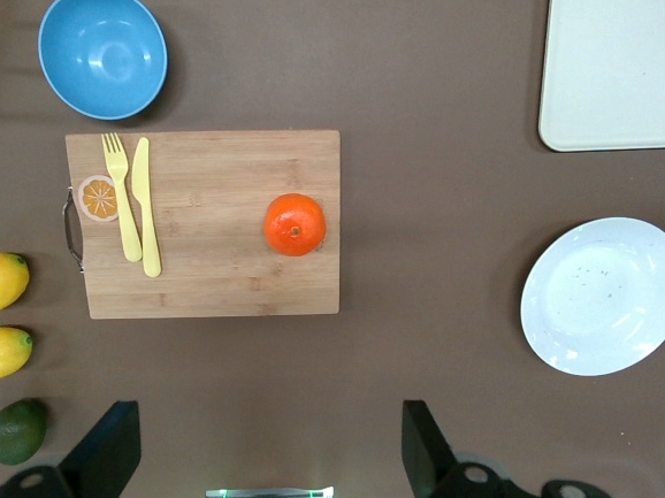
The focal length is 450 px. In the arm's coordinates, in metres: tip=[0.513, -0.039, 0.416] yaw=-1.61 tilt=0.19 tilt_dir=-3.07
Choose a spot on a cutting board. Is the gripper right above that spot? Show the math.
Cutting board: pixel (216, 179)
Going straight down, the gripper lands at: (284, 213)
Gap right in the picture: about -0.083 m
Gap up in the picture: about 0.032 m
Picture right, in the arm's axes = (cos(yaw), sin(yaw)) = (cos(-1.61), sin(-1.61)) = (-0.039, -0.999)
Picture up, in the arm's axes = (-sin(yaw), cos(yaw)) = (0.999, -0.039)
Move = gap right * picture right + gap up * picture up = -0.083 * (-0.039, -0.999) + 0.032 * (0.999, -0.039) = (0.035, 0.082) m
Target = tip + move = (0.513, -0.039) + (0.035, 0.082) = (0.548, 0.043) m
Distance to move = sqrt(0.035^2 + 0.082^2) = 0.089 m
Lined up (within 0.02 m)? 0.089 >= 0.02, so no
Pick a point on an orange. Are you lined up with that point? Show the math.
Orange: pixel (295, 219)
Going straight down, the gripper lands at: (284, 213)
Gap right in the picture: about 0.011 m
Gap up in the picture: about -0.007 m
Picture right, in the arm's axes = (cos(yaw), sin(yaw)) = (cos(-1.61), sin(-1.61)) = (-0.039, -0.999)
Picture up, in the arm's axes = (-sin(yaw), cos(yaw)) = (0.999, -0.039)
Move = gap right * picture right + gap up * picture up = 0.011 * (-0.039, -0.999) + (-0.007) * (0.999, -0.039) = (-0.007, -0.011) m
Target = tip + move = (0.513, -0.039) + (-0.007, -0.011) = (0.506, -0.050) m
Distance to move = sqrt((-0.007)^2 + (-0.011)^2) = 0.013 m
Lined up (within 0.02 m)? 0.013 < 0.02, so yes
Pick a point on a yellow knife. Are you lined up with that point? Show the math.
Yellow knife: pixel (139, 176)
Going straight down, the gripper lands at: (284, 213)
Gap right in the picture: about -0.175 m
Gap up in the picture: about 0.038 m
Picture right, in the arm's axes = (cos(yaw), sin(yaw)) = (cos(-1.61), sin(-1.61)) = (-0.039, -0.999)
Picture up, in the arm's axes = (-sin(yaw), cos(yaw)) = (0.999, -0.039)
Move = gap right * picture right + gap up * picture up = -0.175 * (-0.039, -0.999) + 0.038 * (0.999, -0.039) = (0.045, 0.173) m
Target = tip + move = (0.513, -0.039) + (0.045, 0.173) = (0.558, 0.134) m
Distance to move = sqrt(0.045^2 + 0.173^2) = 0.179 m
Lined up (within 0.02 m)? 0.179 >= 0.02, so no
